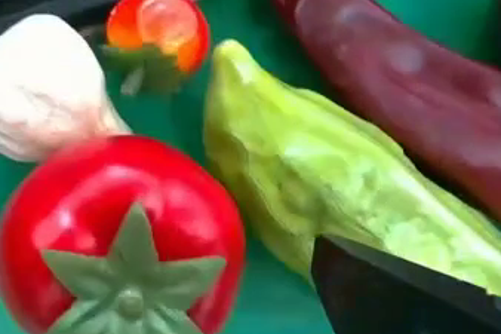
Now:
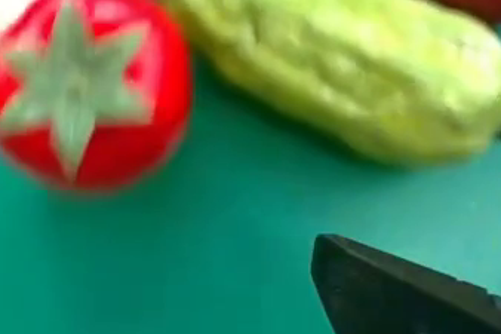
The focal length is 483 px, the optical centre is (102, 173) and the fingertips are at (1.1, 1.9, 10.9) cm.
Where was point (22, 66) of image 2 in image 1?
[70, 267]
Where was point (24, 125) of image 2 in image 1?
out of view
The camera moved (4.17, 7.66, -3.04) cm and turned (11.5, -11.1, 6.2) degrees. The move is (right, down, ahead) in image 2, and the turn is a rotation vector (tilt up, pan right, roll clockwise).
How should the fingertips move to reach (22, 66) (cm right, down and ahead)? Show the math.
Match in image 1: (70, 267)
Lens distortion: small
Without the rotation = (70, 267) rotated by (-11.5, 11.1, -6.2) degrees = (182, 372)
Shift in y = 372 - 66 = 306 px
Pixels from centre = 372 - 173 = 199 px
Depth = (focal length * move down - pixels from centre * move ahead) / shift = (483 * 7.66 - 199 * (-3.04)) / 306 = (3699.78 - (-604.96)) / 306 = 4304.74 / 306 = 14.1 cm
Right of the camera = (x - centre x) * depth / focal length = (22 - 102) * 14.1 / 483 = -2.3 cm
Down from the camera = (y - centre y) * depth / focal length = (66 - 173) * 14.1 / 483 = -3.1 cm
Offset = (right, down, depth) - fingertips = (-2.3, -3.1, 14.1) - (1.1, 1.9, 10.9) = (-3.4, -5.0, 3.2) cm
Between the fingers? no
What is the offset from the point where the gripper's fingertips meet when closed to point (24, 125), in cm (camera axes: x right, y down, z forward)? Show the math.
Match in image 1: out of view, so can't triangulate
Depth ~ 13.8 cm
Right of the camera = (x - centre x) * depth / focal length = (24 - 102) * 13.8 / 483 = -2.2 cm
Down from the camera = (y - centre y) * depth / focal length = (125 - 173) * 13.8 / 483 = -1.4 cm
Offset = (right, down, depth) - fingertips = (-2.2, -1.4, 13.8) - (1.1, 1.9, 10.9) = (-3.3, -3.3, 2.9) cm
Between the fingers? no
